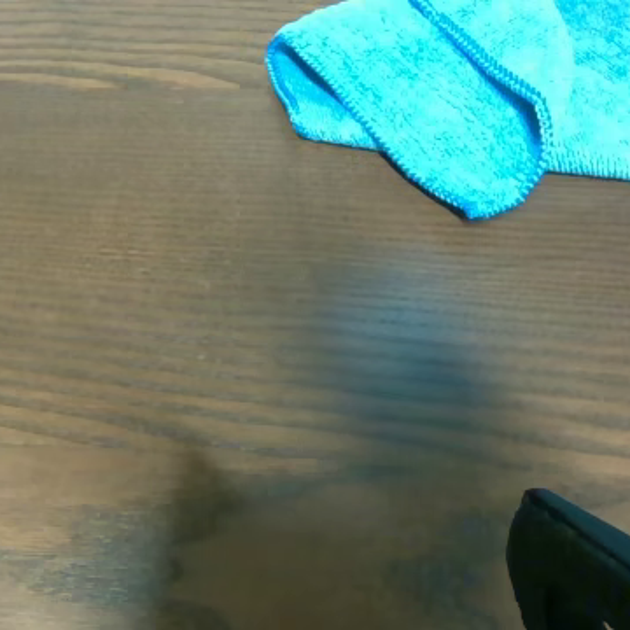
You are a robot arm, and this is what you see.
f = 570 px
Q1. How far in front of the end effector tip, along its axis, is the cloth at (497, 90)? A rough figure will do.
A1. 19 centimeters.

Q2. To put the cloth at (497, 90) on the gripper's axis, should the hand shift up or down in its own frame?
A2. Up.

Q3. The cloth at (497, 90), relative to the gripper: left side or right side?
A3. Right.

